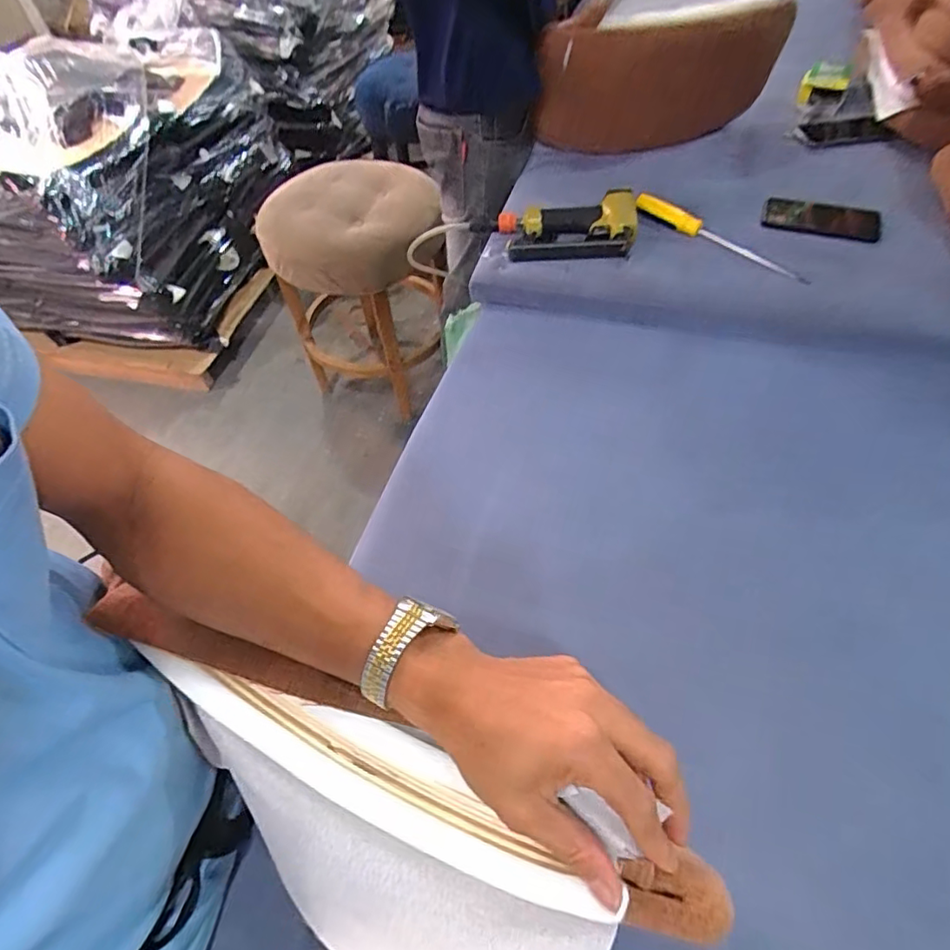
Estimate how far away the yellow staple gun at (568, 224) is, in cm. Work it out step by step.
Endpoints: (498, 231), (638, 219)
Actual size ≈ 21.5 cm
Apparent size = sqrt((638 - 498)^2 + (231 - 219)^2) = 141 px
Focal length ≈ 560 px
Depth = focal length * actual size / apparent size = 560 * 21.5 / 141 = 85.4 cm
